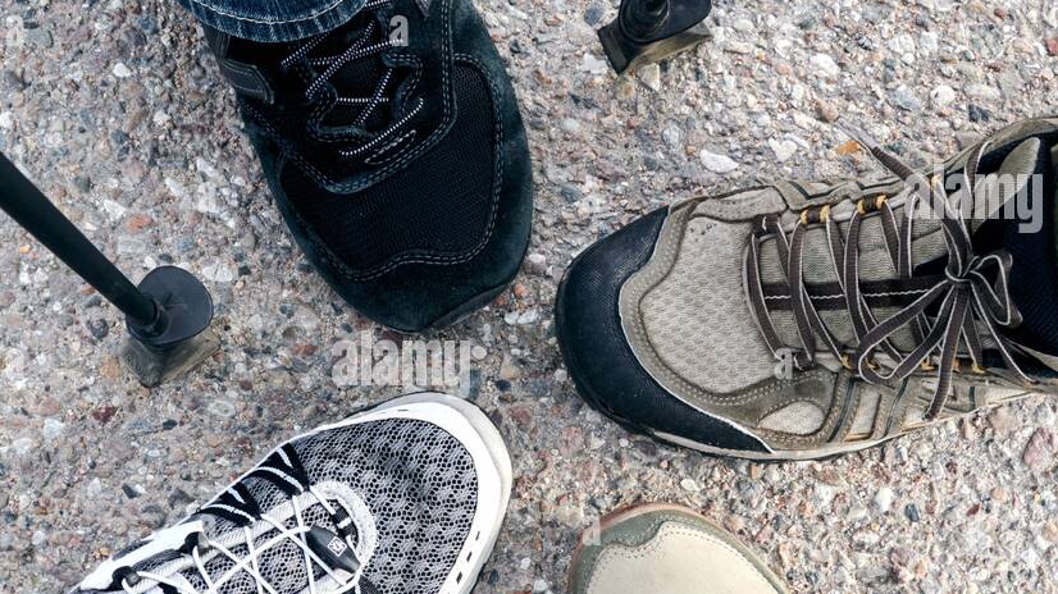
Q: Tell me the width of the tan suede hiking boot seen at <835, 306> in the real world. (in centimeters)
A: 12 centimeters
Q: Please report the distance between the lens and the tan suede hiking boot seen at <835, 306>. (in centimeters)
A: 49 centimeters
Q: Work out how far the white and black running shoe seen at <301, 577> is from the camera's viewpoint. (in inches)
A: 22 inches
